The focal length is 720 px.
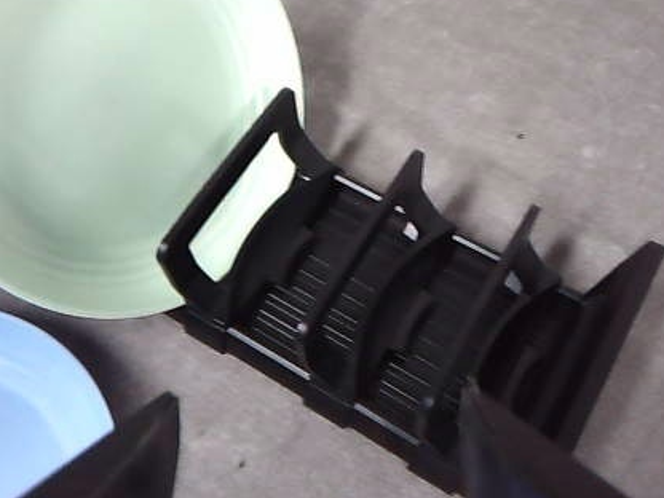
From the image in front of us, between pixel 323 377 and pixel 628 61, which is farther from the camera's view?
pixel 628 61

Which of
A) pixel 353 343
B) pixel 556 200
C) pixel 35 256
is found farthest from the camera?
pixel 556 200

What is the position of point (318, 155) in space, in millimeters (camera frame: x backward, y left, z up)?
(-378, 7, 49)

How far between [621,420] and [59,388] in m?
0.263

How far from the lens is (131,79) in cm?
34.2

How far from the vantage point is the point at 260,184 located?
14.64 inches

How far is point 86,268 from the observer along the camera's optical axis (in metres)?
0.323

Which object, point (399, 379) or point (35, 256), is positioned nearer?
point (35, 256)

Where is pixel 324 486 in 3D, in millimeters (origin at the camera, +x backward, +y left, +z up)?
(-332, 3, -109)

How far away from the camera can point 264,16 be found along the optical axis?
1.181 feet

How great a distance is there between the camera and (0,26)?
0.301 m

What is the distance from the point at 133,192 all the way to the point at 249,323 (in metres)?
0.086

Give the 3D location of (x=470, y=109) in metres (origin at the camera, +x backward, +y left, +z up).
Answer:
(-0.427, -0.082, 0.083)

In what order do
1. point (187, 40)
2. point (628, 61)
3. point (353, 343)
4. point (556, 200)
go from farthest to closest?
point (628, 61)
point (556, 200)
point (187, 40)
point (353, 343)

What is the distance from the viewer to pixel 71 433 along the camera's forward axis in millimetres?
330

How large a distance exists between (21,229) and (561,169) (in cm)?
28.3

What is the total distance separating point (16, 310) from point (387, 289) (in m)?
0.193

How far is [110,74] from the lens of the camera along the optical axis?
0.336 m

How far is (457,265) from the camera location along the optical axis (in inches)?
14.66

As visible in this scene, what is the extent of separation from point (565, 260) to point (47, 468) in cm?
27.5

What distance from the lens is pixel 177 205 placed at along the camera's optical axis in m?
0.362

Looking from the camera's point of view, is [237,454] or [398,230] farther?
[398,230]
